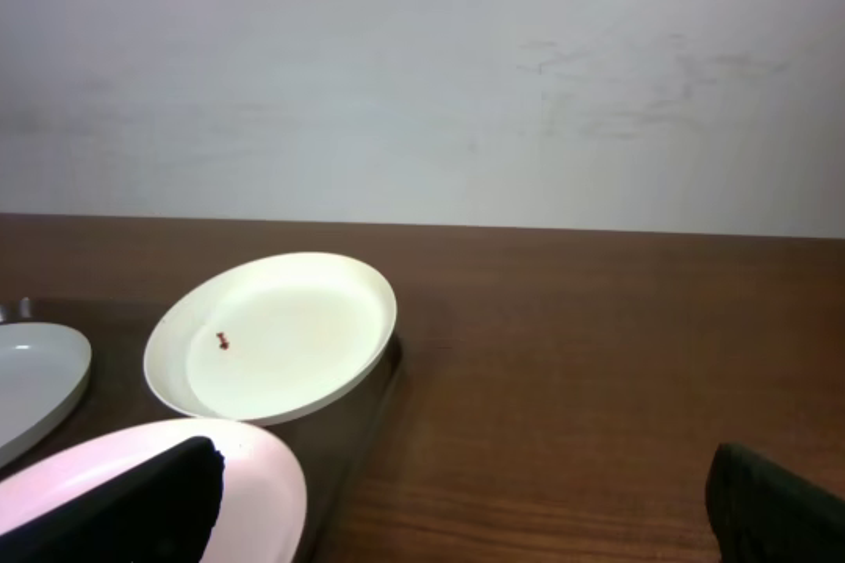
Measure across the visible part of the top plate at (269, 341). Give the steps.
Real size ≈ 18.2 cm
Opposite edges: (147, 381), (395, 299)
Size in pixels = sqrt((395 - 147)^2 + (381 - 299)^2) = 261 px
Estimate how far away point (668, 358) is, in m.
0.392
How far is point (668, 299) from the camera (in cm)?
46.6
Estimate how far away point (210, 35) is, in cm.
56.2
